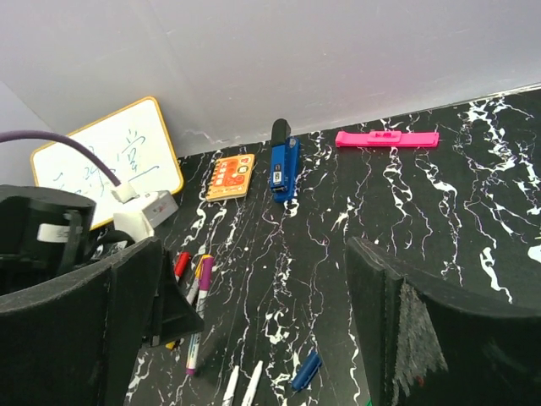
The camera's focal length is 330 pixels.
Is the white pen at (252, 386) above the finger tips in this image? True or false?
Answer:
False.
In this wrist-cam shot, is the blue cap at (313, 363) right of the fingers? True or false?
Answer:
True.
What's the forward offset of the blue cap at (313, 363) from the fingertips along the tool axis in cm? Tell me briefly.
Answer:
Approximately 1.3 centimetres.
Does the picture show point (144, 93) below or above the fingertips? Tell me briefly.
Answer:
Point (144, 93) appears above the fingertips in the picture.
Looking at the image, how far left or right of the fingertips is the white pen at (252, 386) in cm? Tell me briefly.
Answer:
1.2 centimetres to the left.
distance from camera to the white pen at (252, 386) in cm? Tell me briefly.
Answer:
Its depth is about 36.0 centimetres.
